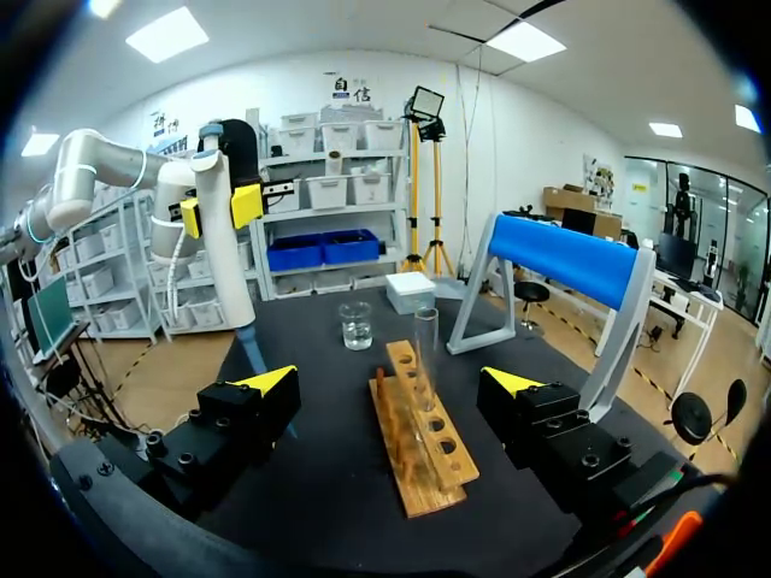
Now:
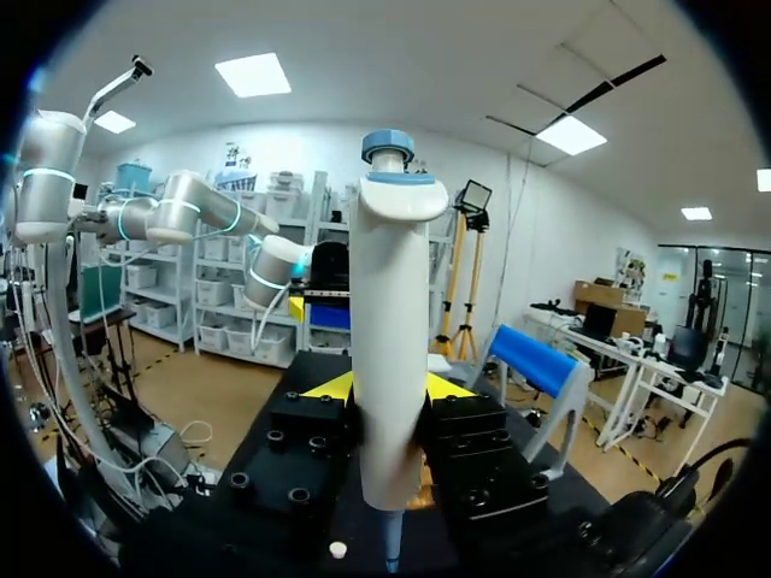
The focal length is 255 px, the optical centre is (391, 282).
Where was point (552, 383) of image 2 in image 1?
[604, 284]
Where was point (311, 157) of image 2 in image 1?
[243, 99]
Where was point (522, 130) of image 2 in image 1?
[470, 38]
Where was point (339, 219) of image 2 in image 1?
[280, 153]
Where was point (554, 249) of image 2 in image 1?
[518, 156]
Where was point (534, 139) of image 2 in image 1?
[484, 46]
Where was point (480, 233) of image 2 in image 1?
[436, 142]
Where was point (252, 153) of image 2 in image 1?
[178, 114]
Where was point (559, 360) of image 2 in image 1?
[608, 249]
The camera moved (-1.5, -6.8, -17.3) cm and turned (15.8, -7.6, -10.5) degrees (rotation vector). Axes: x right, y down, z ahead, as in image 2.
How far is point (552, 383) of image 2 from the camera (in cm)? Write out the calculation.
Same point in image 1: (604, 284)
Lens distortion: too large to triangulate
Depth by eye ≈ 33.2 cm
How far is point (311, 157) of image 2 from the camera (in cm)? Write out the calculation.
Same point in image 1: (243, 99)
Lens distortion: too large to triangulate
Depth by eye ≈ 240.2 cm
